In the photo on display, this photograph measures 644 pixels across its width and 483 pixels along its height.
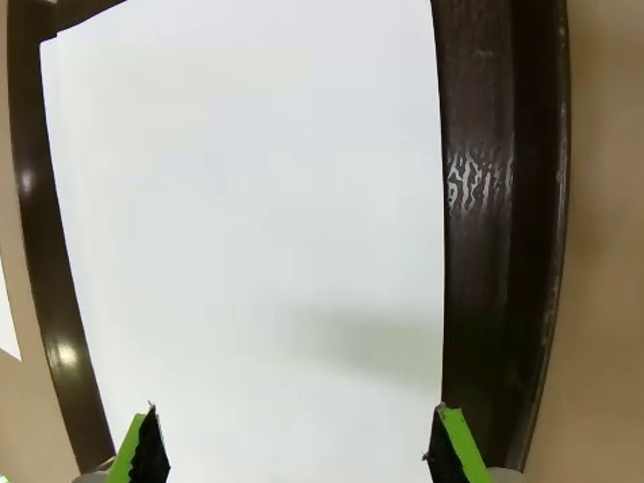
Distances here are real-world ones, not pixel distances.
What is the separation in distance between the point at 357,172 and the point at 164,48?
0.119m

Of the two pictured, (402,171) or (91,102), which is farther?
(91,102)

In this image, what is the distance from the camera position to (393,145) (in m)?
0.177

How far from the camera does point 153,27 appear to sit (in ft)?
0.730

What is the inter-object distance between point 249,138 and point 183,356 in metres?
0.133

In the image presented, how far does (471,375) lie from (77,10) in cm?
28.6

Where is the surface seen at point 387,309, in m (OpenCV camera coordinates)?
(0.026, 0.027, 0.193)

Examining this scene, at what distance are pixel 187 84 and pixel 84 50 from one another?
9.0 cm

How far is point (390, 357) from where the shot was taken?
0.198 metres

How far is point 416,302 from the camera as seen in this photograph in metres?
0.186

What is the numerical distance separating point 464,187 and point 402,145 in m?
0.027

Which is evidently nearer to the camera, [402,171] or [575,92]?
[575,92]

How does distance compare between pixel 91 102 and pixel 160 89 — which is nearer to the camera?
pixel 160 89

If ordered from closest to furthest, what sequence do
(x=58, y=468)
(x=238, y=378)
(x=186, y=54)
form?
(x=186, y=54)
(x=238, y=378)
(x=58, y=468)

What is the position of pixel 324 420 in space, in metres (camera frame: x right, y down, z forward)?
(0.002, 0.084, 0.222)

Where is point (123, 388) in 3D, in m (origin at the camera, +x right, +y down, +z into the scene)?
(-0.134, 0.100, 0.306)

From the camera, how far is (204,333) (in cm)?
25.2

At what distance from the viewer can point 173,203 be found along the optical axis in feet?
0.794

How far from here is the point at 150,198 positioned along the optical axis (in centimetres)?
25.0

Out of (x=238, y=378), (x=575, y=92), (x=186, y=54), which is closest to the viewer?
(x=575, y=92)

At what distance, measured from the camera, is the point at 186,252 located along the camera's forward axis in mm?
246

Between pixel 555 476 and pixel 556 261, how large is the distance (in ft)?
0.310

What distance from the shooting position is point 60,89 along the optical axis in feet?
0.885
